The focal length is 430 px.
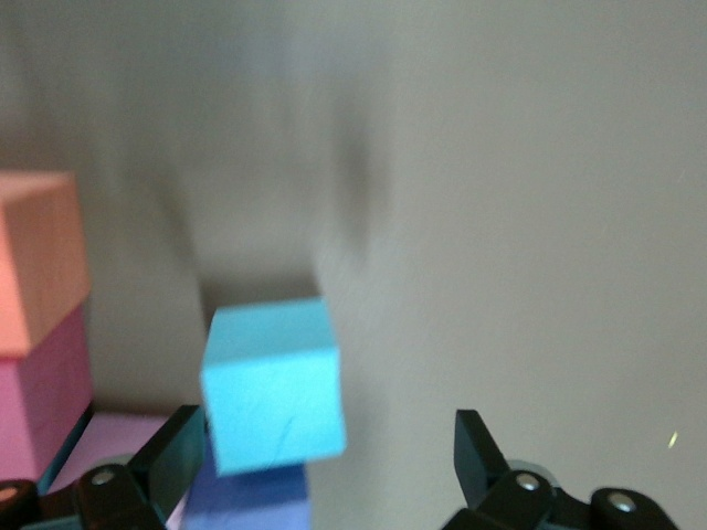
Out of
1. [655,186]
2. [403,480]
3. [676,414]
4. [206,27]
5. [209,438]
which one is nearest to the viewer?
[206,27]

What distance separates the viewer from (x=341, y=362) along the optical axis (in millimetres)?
259

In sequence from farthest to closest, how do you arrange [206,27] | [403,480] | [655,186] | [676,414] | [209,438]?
1. [676,414]
2. [403,480]
3. [655,186]
4. [209,438]
5. [206,27]

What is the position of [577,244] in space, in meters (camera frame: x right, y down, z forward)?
(0.136, -0.015, 0.263)

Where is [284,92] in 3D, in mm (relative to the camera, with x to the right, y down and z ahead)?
(-35, -86, 206)

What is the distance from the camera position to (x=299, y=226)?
227mm

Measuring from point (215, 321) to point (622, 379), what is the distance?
28.3 centimetres

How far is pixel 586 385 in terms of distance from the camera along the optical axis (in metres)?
0.302

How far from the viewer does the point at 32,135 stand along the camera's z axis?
19.3 cm

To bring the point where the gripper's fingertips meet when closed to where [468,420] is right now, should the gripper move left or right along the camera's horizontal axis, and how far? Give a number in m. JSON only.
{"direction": "right", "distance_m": 0.047}

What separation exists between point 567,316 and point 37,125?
0.311 m

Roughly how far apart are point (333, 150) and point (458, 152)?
6.9cm

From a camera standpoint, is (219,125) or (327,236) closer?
(219,125)

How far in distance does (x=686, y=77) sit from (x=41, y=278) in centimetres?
34.2

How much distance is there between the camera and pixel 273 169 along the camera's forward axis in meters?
0.216

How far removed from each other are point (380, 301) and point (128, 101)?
16.3cm

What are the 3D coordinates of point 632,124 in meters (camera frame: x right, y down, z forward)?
(0.158, -0.083, 0.244)

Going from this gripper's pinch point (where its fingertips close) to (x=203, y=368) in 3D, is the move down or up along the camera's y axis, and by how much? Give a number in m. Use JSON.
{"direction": "up", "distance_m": 0.023}

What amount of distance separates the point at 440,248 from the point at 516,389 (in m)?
0.120

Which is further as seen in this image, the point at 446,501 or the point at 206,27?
the point at 446,501

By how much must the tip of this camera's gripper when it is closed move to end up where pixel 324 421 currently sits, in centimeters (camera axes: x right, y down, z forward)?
(-0.4, 0.3, 2.0)

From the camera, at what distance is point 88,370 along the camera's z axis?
232 mm

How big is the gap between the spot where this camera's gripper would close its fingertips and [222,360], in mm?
51

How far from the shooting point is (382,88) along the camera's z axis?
21.3 cm

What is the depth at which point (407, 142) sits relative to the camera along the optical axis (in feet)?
0.736

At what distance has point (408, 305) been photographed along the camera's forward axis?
25.5 cm
